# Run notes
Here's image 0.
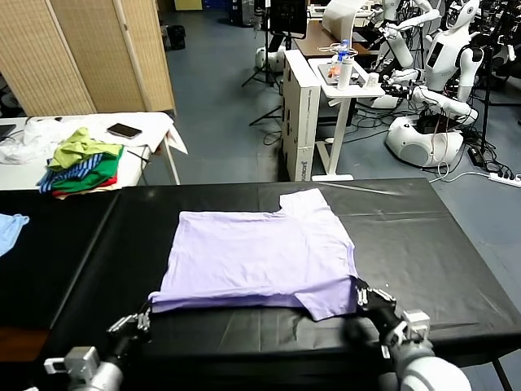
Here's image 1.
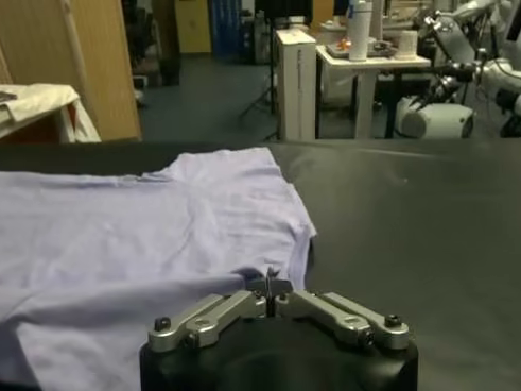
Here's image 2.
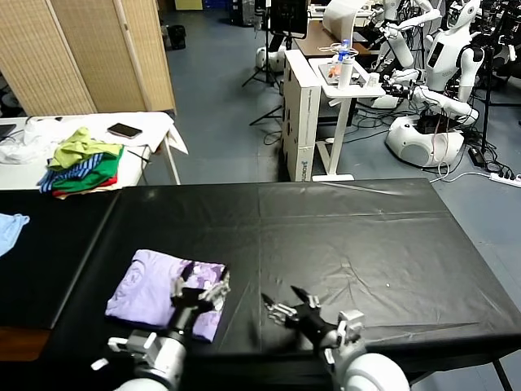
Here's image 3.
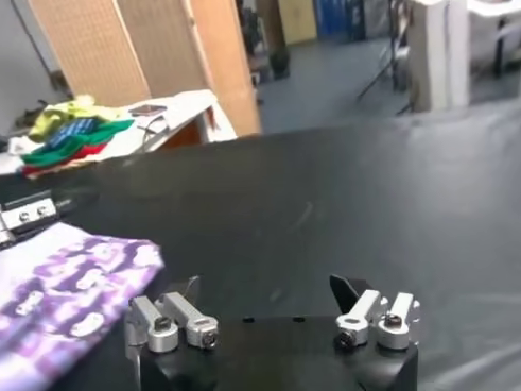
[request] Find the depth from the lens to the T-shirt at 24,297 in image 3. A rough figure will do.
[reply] 35 cm
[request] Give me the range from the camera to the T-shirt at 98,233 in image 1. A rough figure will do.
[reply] 40 cm
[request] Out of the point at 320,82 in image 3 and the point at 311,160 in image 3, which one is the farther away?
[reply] The point at 320,82 in image 3
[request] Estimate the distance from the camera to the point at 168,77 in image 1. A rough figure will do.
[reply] 488 cm
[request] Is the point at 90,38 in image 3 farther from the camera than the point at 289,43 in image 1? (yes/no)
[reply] Yes
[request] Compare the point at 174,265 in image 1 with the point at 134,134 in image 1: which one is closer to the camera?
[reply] The point at 174,265 in image 1
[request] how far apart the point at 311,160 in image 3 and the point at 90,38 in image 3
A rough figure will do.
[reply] 224 cm
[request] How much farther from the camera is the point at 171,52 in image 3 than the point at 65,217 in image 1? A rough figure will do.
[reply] 180 cm
